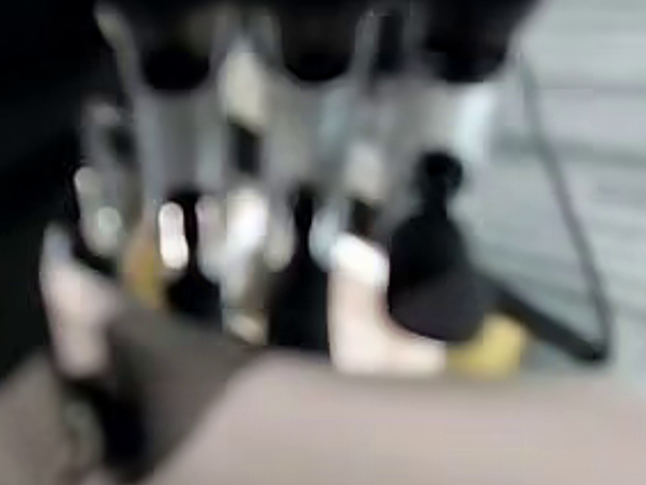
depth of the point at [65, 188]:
3 inches
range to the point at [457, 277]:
5 inches
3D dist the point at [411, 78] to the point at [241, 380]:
2 inches
